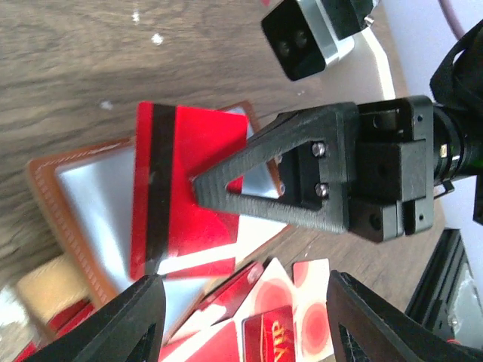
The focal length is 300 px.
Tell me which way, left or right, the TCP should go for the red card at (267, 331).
I'm going with right.
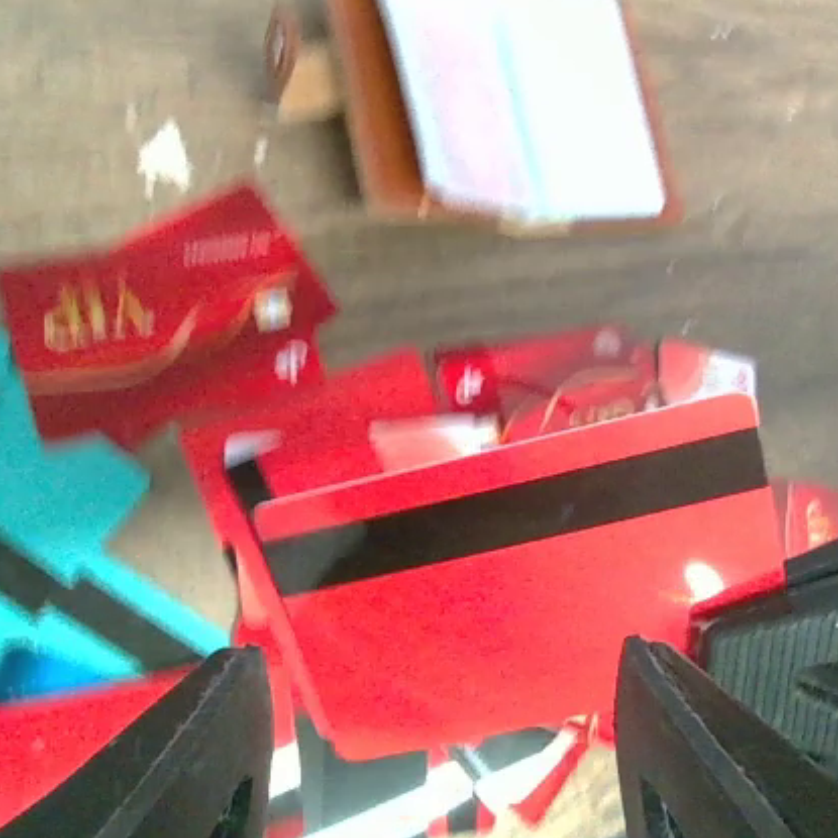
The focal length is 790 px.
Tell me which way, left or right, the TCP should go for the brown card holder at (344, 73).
I'm going with left.
